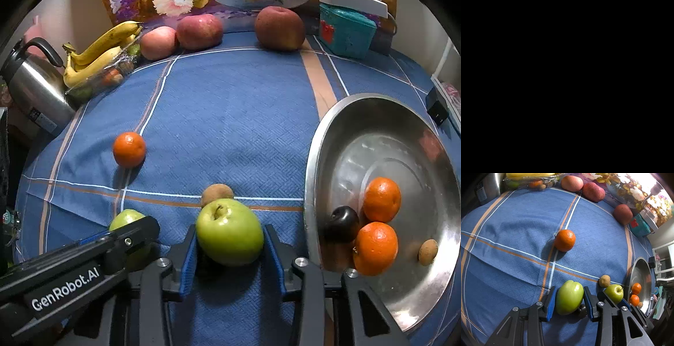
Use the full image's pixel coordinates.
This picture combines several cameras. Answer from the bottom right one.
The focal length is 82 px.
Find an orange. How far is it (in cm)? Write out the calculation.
Position in the image: (565, 240)
Opposite edges: (555, 236), (574, 244)
Span in pixels = √((574 - 555)² + (244 - 236)²) = 21 px
Real span ≈ 3.0 cm
Depth = focal length × real span / span in pixels = 82 × 3.0 / 21 = 11.7 cm
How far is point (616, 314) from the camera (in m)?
0.062
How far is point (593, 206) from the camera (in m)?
0.191
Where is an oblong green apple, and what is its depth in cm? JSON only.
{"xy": [569, 299], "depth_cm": 9.6}
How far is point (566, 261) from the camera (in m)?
0.139
